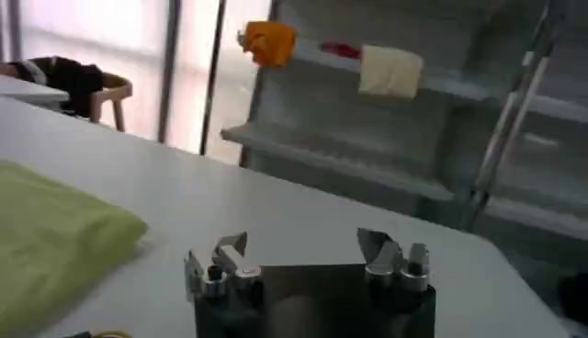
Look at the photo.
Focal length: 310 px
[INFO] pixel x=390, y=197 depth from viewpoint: 1.5 meters
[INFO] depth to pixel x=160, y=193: 0.5 meters
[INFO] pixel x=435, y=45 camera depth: 1.3 meters
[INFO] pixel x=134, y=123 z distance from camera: 2.1 meters
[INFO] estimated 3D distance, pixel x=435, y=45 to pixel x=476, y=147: 0.5 meters
